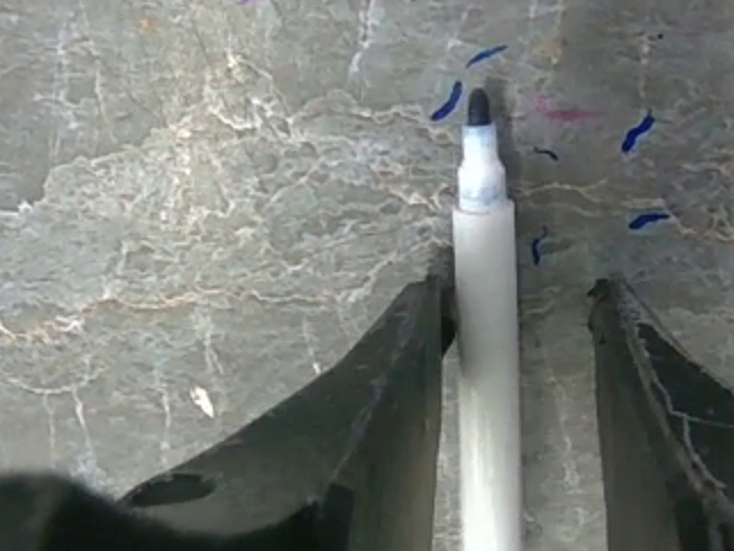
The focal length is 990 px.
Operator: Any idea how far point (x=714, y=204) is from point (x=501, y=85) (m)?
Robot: 0.036 m.
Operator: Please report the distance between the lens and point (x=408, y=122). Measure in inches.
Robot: 5.7 in.
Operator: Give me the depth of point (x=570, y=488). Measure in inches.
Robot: 6.5 in.
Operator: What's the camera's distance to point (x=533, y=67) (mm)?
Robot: 137 mm.
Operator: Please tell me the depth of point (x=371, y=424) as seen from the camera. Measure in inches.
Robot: 3.6 in.
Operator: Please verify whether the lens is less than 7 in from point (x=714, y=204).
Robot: Yes.
